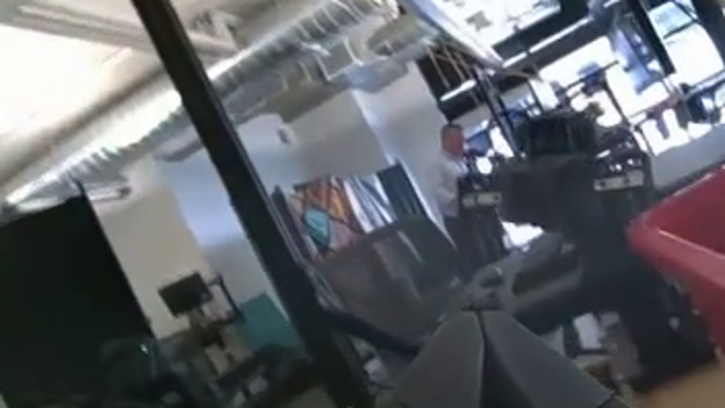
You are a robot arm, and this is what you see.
Relative to the camera, is the surface at (540, 118) farther off than the surface at (353, 118)? Reply YES or NO.

NO

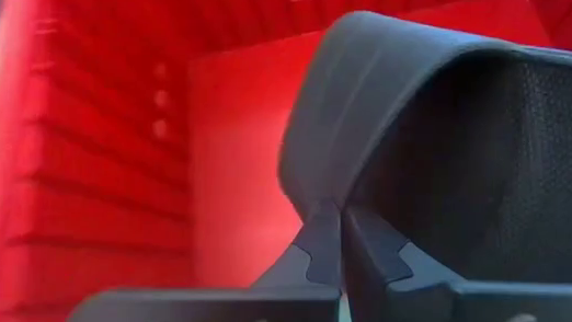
Relative to the camera, is the surface at (318, 276) farther off than the surface at (186, 119)? Reply YES or NO.

NO

